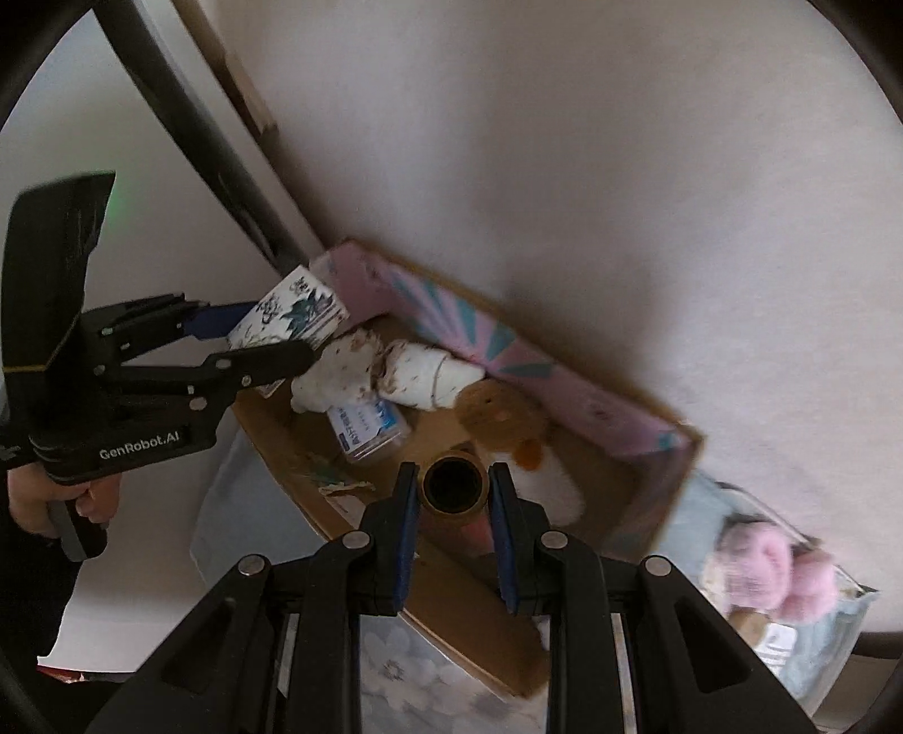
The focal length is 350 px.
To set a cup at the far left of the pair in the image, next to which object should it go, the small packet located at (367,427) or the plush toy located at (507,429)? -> the small packet
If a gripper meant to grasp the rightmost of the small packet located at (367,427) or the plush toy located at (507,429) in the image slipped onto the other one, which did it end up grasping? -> the small packet
